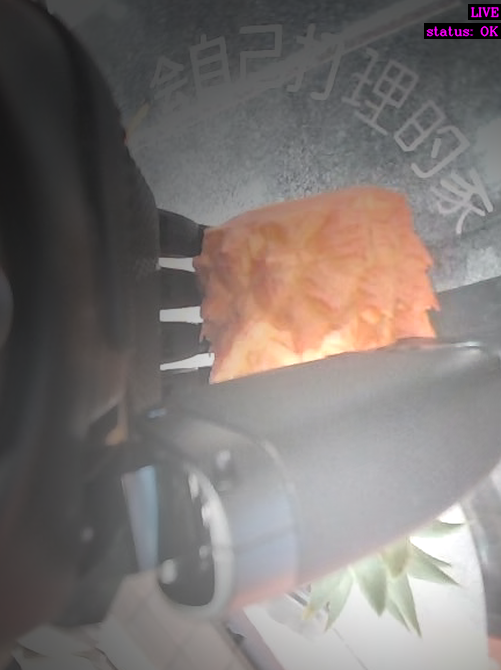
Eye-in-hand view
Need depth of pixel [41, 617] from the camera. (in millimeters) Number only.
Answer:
43
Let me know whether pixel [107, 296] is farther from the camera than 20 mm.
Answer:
yes
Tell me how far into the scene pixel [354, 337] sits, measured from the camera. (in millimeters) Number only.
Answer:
97
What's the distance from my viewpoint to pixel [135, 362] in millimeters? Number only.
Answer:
66
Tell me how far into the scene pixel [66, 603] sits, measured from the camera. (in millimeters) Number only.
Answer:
46
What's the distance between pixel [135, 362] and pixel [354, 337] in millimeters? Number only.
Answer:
60
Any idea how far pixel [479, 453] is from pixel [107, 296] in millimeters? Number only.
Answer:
68
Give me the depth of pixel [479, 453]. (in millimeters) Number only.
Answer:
61
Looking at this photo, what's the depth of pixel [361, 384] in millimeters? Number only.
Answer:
58
